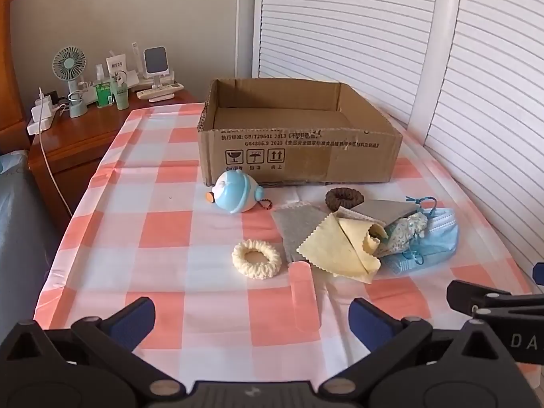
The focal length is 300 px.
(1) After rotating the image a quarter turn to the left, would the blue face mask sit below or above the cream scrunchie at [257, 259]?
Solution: Above.
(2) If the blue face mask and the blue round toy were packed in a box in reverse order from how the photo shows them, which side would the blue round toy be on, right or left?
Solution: Right.
